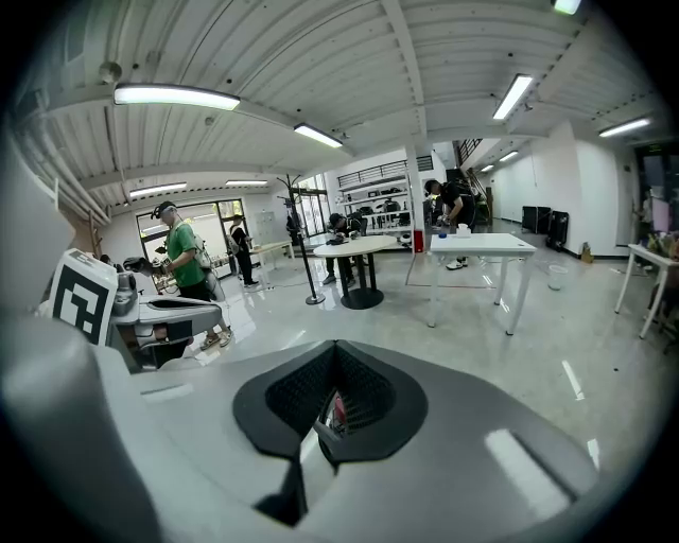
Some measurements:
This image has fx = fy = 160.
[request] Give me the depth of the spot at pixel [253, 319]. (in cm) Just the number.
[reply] 195.7
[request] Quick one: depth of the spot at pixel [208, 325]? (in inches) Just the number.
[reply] 6.0
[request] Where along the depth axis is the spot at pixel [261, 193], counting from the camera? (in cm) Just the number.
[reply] 511.6
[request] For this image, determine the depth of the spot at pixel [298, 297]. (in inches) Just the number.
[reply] 93.2
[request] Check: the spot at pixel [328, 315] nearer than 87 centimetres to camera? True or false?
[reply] False
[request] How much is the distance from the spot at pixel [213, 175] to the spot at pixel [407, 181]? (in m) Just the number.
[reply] 4.506
